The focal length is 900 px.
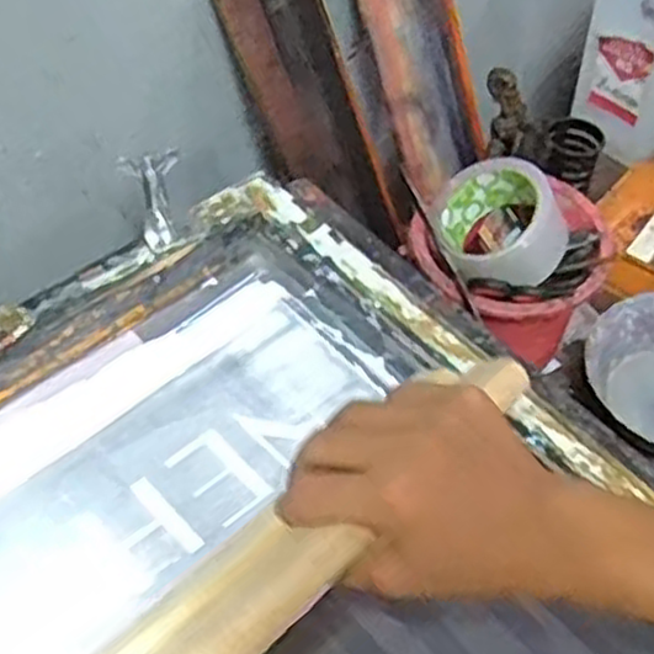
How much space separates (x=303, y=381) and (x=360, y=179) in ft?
0.825

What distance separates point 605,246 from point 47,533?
43.8 cm

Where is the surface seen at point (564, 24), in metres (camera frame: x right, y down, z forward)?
(0.257, -0.325, 0.978)

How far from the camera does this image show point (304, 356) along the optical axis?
578 mm

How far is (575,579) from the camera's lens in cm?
36.7

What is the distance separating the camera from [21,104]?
0.630m

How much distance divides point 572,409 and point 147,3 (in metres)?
0.401

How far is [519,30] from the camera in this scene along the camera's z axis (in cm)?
93.6

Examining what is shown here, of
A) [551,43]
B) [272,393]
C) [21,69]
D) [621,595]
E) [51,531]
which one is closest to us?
[621,595]

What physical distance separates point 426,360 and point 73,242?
0.322m

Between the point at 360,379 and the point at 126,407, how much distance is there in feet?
0.463

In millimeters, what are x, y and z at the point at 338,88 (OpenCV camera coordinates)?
(10, -187, 734)

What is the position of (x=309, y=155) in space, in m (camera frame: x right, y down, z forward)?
(-0.012, -0.132, 0.723)

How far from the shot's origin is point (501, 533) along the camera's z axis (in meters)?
0.365

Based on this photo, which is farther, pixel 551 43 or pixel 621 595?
pixel 551 43

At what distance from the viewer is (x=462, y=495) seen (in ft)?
1.186

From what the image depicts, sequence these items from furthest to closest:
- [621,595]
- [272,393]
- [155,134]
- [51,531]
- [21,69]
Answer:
[155,134] → [21,69] → [272,393] → [51,531] → [621,595]

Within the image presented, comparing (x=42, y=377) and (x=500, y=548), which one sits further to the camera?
(x=42, y=377)

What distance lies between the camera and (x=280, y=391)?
563 mm

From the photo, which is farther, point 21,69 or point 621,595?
point 21,69

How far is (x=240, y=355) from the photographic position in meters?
0.581

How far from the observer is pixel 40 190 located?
67.7 cm

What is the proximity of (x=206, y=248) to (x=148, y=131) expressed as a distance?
16.8 centimetres
